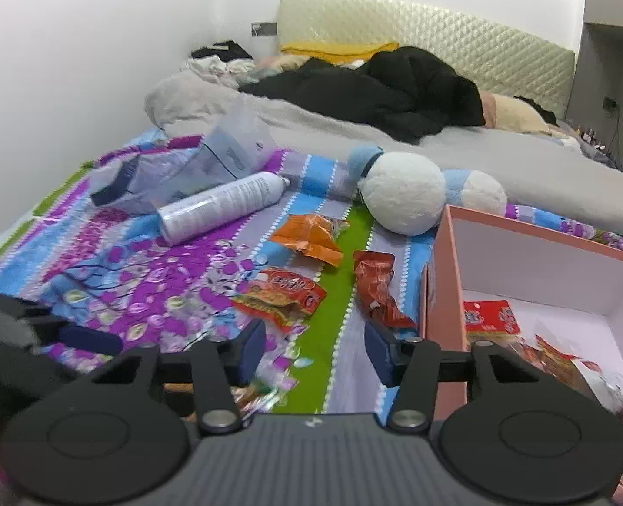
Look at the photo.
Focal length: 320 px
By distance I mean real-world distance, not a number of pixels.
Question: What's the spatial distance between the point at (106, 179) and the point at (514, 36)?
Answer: 199.5 cm

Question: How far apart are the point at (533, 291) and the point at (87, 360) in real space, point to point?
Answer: 54.5 cm

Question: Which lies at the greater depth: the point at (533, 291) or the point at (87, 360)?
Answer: the point at (533, 291)

